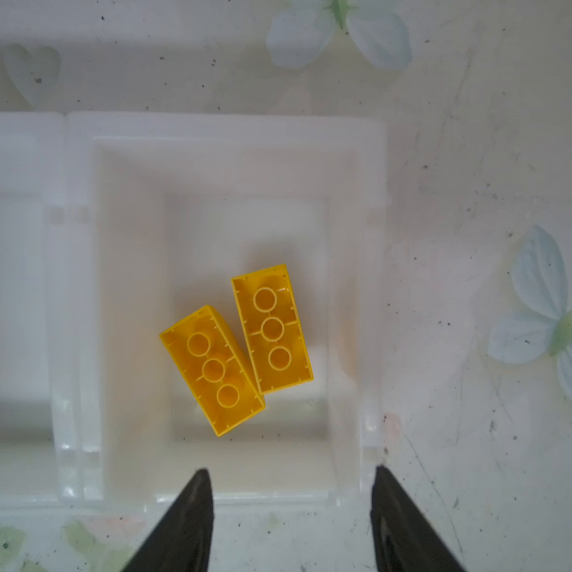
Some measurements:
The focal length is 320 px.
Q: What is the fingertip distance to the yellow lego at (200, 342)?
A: The Euclidean distance from the gripper fingertips to the yellow lego at (200, 342) is 0.102 meters.
